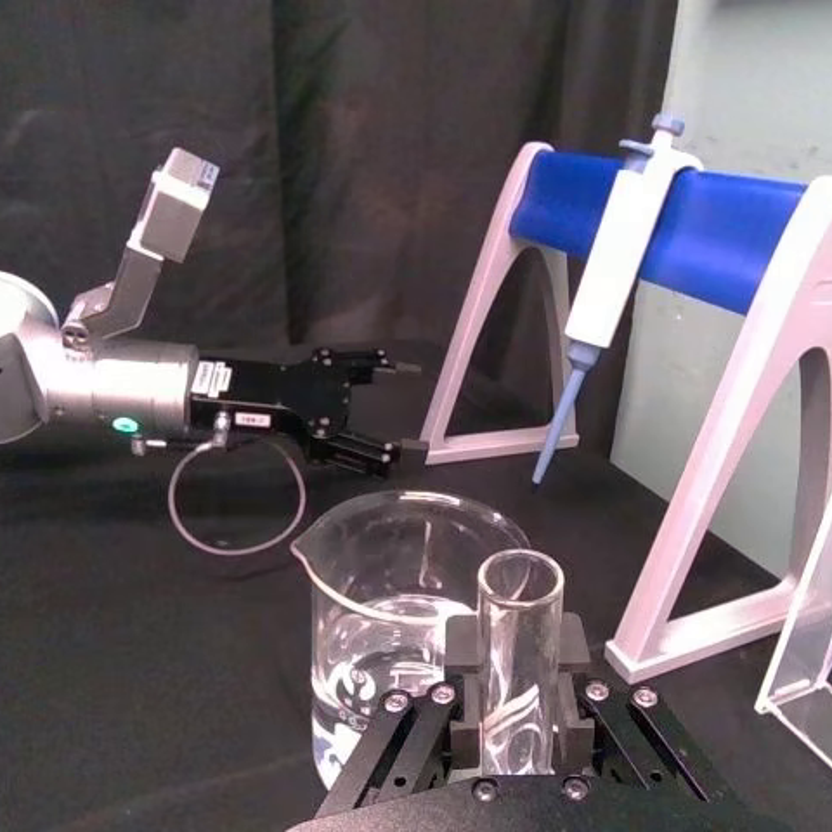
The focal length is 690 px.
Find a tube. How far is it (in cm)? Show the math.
Location: (519, 579)
Edge pixels: (482, 662), (557, 662)
Apparent size = 557 - 482 = 75 px
True size: about 1.5 cm
Depth = focal length * true size / apparent size = 690 * 1.5 / 75 = 13.8 cm
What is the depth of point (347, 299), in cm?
90.0
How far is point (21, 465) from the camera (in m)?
0.536
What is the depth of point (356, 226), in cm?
86.2
